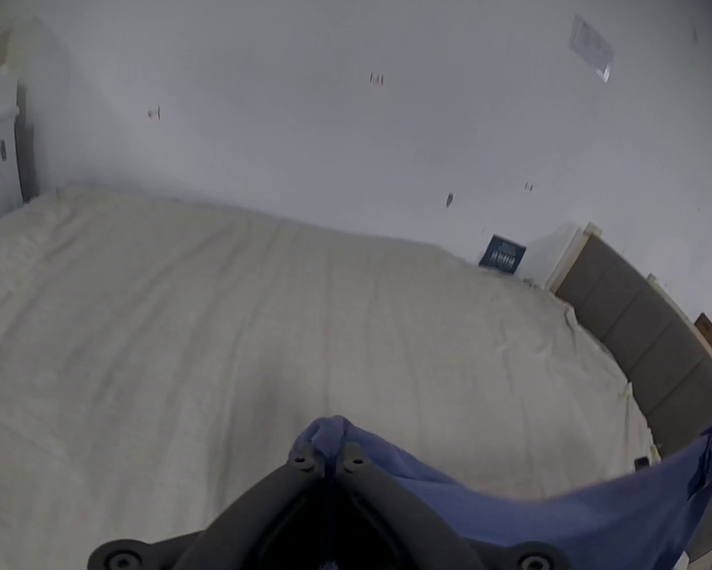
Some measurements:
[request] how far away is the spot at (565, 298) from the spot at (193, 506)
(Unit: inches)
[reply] roughly 49.5 in
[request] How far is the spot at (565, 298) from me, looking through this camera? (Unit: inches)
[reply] roughly 38.2 in
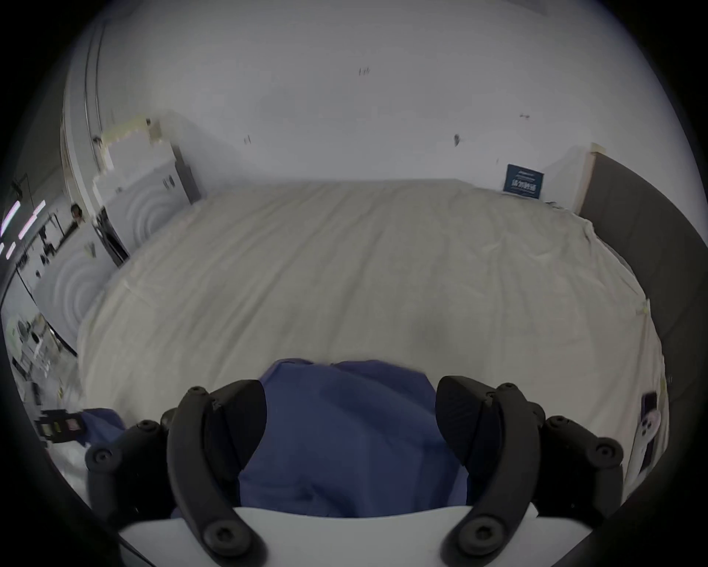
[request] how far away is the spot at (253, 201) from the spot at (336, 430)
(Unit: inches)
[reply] roughly 34.0 in
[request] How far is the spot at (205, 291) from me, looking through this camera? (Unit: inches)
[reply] roughly 15.2 in
